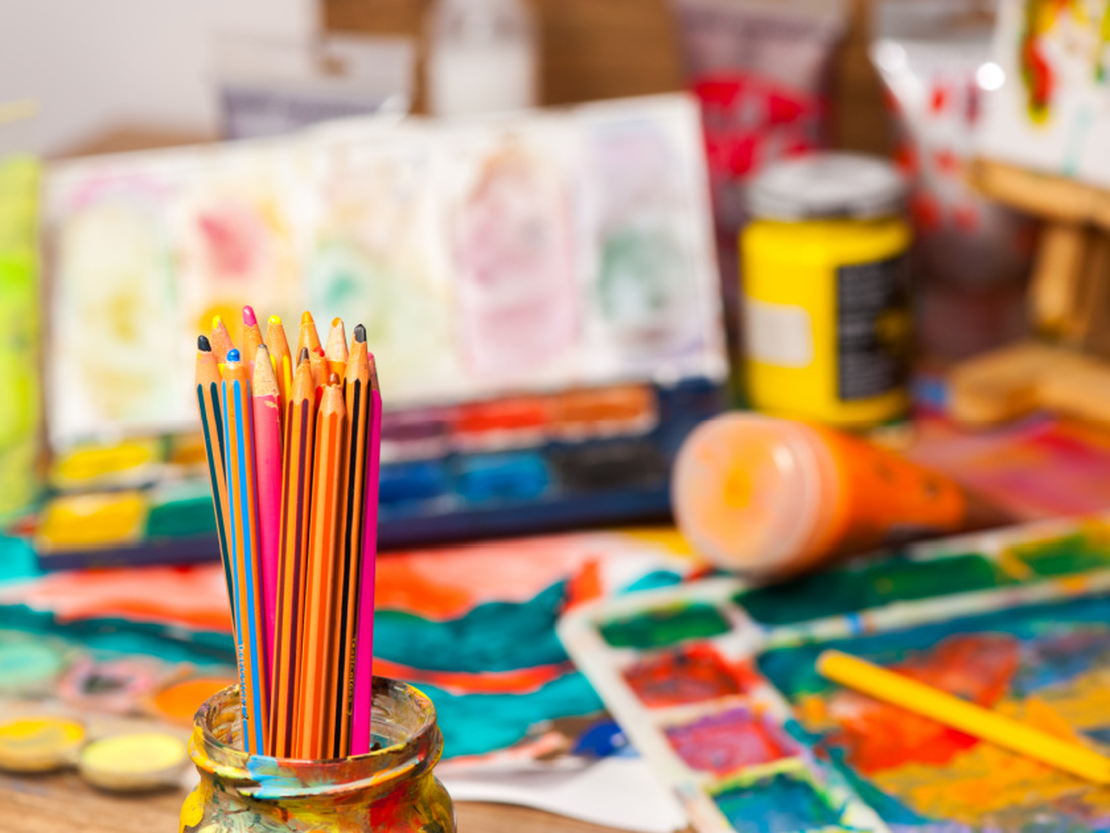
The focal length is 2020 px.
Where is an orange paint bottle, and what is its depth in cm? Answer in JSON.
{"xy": [801, 496], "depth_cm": 70.9}
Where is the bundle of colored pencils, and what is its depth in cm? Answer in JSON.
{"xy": [296, 529], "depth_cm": 48.9}
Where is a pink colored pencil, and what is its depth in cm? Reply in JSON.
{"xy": [366, 581], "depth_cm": 50.0}
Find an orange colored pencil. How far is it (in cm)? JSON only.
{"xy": [352, 522], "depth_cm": 49.3}
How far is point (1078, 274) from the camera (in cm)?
86.9
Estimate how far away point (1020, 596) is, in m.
0.712
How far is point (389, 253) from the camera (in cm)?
85.3
